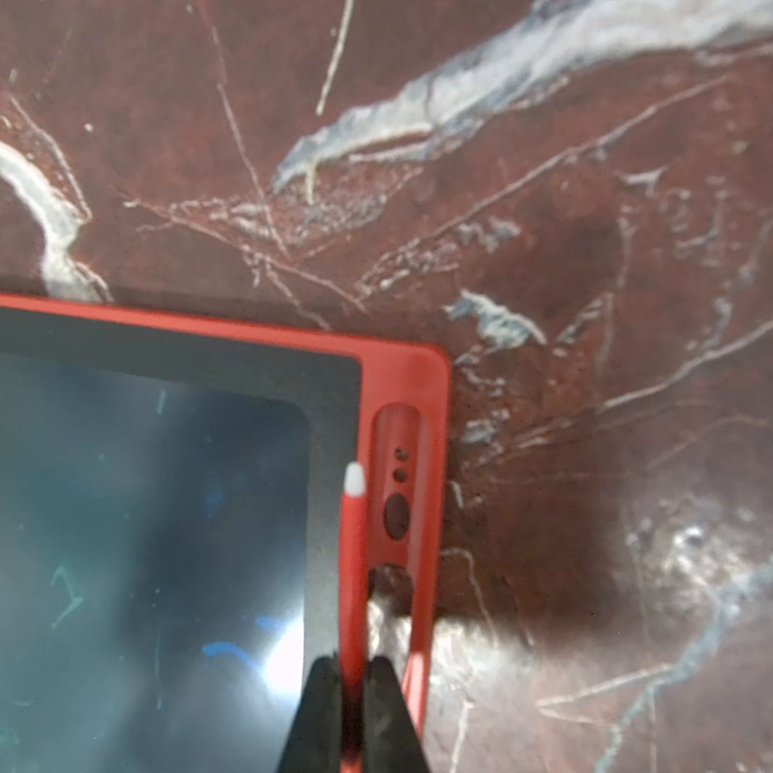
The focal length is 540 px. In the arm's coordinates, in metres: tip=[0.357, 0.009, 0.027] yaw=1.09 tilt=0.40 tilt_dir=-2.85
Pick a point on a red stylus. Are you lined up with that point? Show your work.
Red stylus: at (351, 538)
Spot straight below the gripper: (369, 638)
Offset right in the picture ~ 0.000 m
Offset up in the picture ~ 0.027 m
Picture right, in the arm's axes = (cos(yaw), sin(yaw)) = (cos(1.09), sin(1.09)) = (0.462, 0.887)
Picture up, in the arm's axes = (-sin(yaw), cos(yaw)) = (-0.887, 0.462)
Move = offset right * picture right + offset up * picture up = 0.000 * (0.462, 0.887) + 0.027 * (-0.887, 0.462) = (-0.024, 0.012) m
Goal = tip + move = (0.357, 0.009) + (-0.024, 0.012) = (0.333, 0.021) m
Length of the move = sqrt((-0.024)**2 + 0.012**2) = 0.027 m
Lined up (within 0.02 m)? 0.027 >= 0.02, so no
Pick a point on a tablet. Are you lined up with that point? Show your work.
Tablet: at (9, 487)
Spot straight below the gripper: (369, 638)
Offset right in the picture ~ -0.088 m
Offset up in the picture ~ 0.020 m
Picture right, in the arm's axes = (cos(yaw), sin(yaw)) = (cos(1.09), sin(1.09)) = (0.462, 0.887)
Picture up, in the arm's axes = (-sin(yaw), cos(yaw)) = (-0.887, 0.462)
Move = offset right * picture right + offset up * picture up = -0.088 * (0.462, 0.887) + 0.020 * (-0.887, 0.462) = (-0.058, -0.069) m
Goal = tip + move = (0.357, 0.009) + (-0.058, -0.069) = (0.299, -0.060) m
Length of the move = sqrt((-0.058)**2 + (-0.069)**2) = 0.090 m
Lined up (within 0.02 m)? 0.090 >= 0.02, so no
